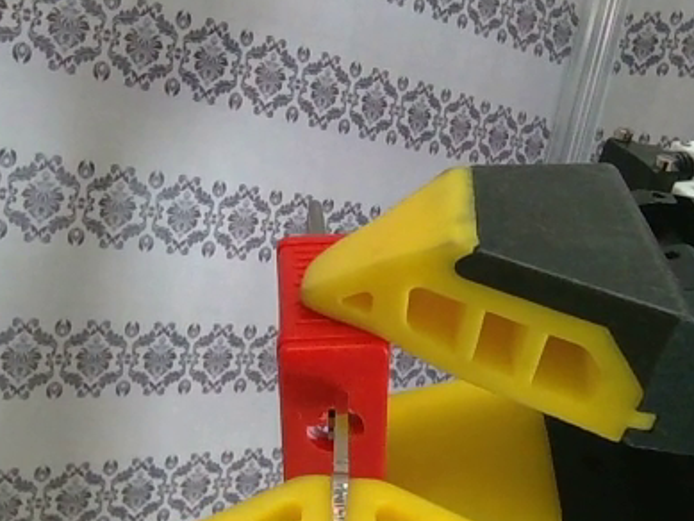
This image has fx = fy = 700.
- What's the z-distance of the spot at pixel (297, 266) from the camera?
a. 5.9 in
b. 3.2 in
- a. 5.9 in
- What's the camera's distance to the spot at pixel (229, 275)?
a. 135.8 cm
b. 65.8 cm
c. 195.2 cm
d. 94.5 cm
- b. 65.8 cm
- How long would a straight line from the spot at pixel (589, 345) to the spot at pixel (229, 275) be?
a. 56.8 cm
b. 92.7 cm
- a. 56.8 cm
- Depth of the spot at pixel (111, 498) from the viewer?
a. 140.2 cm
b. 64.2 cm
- b. 64.2 cm
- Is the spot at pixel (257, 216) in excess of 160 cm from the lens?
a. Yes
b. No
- b. No
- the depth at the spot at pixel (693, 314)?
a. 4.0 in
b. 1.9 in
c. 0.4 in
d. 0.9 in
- a. 4.0 in
